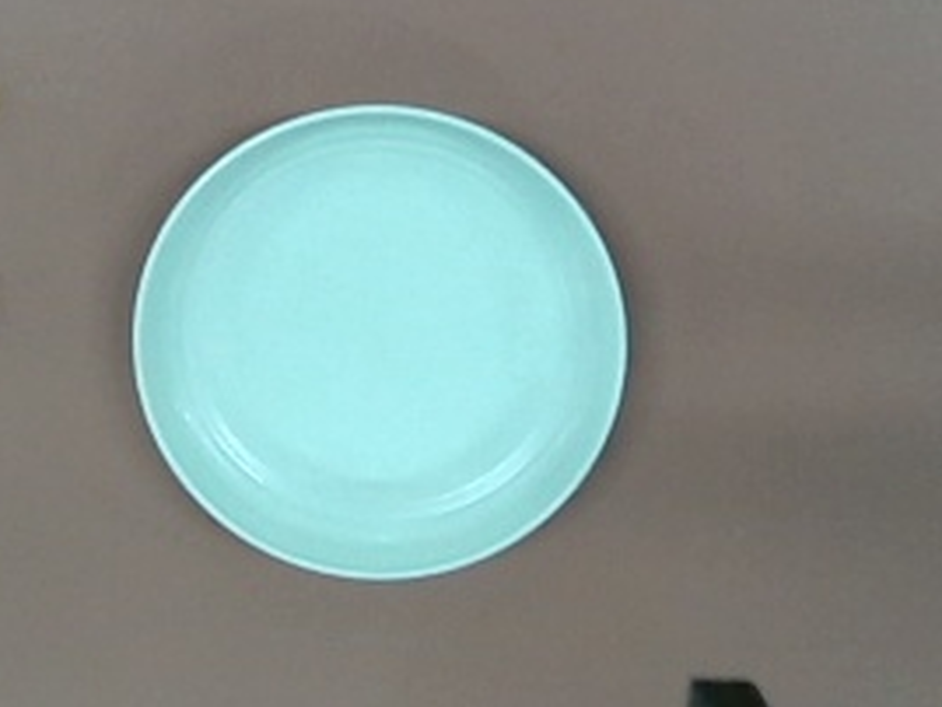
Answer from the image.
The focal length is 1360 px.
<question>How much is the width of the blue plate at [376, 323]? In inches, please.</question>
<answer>Best guess: 7.8 inches.</answer>
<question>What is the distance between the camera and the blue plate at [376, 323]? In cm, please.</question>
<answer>Depth: 56.6 centimetres.</answer>
